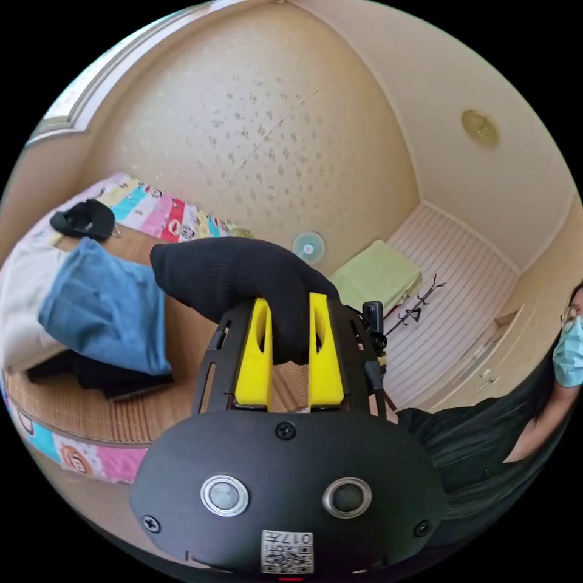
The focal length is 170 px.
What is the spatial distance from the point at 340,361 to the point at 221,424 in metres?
0.057

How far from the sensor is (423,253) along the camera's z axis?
7.321 ft

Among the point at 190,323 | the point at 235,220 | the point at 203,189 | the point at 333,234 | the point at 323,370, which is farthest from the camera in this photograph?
the point at 333,234

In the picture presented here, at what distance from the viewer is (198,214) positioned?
1177mm

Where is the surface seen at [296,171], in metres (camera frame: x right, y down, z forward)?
(0.014, -1.200, 1.380)

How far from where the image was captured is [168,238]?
27.08 inches

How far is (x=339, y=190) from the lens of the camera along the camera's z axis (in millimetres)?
1688

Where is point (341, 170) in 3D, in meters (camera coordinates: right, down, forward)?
(0.515, -1.381, 1.523)

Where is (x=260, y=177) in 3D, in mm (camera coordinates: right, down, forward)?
(-308, -1073, 1293)

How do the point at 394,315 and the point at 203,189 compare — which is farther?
the point at 394,315

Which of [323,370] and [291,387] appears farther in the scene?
[291,387]

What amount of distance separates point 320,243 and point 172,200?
4.684ft

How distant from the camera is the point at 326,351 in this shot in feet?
0.259

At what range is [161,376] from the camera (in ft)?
0.893

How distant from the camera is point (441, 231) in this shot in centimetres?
205.9

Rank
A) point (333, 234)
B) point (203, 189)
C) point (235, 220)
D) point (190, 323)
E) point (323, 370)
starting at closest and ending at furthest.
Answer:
point (323, 370) → point (190, 323) → point (203, 189) → point (235, 220) → point (333, 234)

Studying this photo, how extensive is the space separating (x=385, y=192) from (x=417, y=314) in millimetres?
1780

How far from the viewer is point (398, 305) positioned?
2.311 metres

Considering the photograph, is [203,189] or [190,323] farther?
[203,189]

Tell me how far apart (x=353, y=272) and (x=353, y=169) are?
1443mm

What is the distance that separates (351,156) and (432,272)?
1.993 metres

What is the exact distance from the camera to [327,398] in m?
0.061

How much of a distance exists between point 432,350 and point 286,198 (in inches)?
106.33
